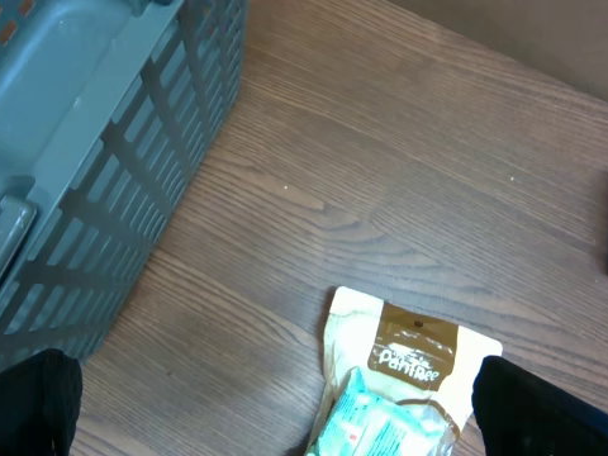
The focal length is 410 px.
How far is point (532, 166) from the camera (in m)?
0.435
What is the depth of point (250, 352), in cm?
39.3
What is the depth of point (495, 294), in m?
0.407
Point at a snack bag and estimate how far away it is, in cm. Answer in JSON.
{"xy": [404, 359], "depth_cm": 35.2}
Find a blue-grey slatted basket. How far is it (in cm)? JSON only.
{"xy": [50, 101], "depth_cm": 42.0}
